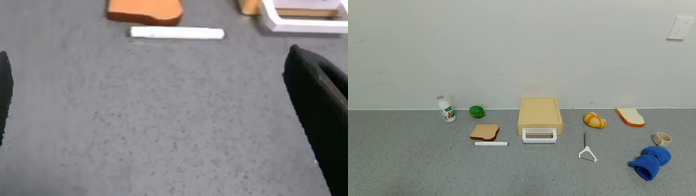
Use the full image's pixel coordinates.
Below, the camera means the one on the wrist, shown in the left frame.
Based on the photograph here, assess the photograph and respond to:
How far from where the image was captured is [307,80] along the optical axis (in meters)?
0.112

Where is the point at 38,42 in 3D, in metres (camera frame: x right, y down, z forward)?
(-0.197, -0.081, 0.517)

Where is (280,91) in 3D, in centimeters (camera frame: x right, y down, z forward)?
(14.8, -1.0, 55.6)

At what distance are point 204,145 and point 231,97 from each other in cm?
8.8

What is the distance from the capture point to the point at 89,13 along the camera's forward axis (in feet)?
1.861

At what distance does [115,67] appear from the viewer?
1.706 feet

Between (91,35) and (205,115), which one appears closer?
(205,115)

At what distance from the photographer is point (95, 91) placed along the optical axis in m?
0.492

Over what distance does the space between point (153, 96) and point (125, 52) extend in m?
0.084

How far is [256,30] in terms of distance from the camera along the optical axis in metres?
0.617

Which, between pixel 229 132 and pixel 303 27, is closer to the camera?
pixel 229 132

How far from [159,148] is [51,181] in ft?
0.446

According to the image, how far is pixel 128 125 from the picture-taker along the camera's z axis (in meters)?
0.475

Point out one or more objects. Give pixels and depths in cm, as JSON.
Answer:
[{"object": "marker", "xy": [176, 34], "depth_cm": 56.3}]

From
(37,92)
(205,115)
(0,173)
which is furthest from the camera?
(205,115)

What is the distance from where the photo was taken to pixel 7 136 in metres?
0.430

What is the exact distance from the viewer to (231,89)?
540mm

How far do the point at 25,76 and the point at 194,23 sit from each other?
27.4cm
